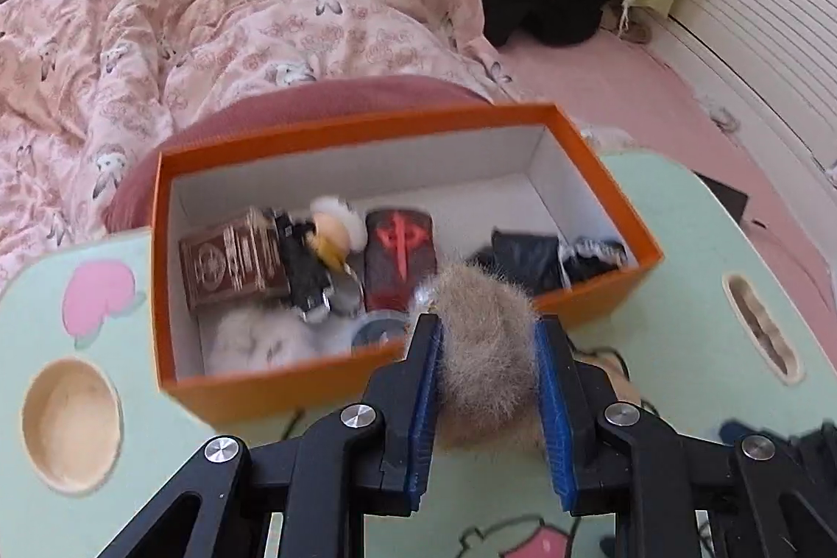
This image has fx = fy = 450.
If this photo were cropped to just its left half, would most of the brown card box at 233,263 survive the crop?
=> yes
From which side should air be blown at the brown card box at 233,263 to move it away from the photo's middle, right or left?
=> right
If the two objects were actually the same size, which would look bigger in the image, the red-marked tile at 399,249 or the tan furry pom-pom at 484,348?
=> the tan furry pom-pom
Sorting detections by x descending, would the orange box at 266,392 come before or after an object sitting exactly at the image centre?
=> after
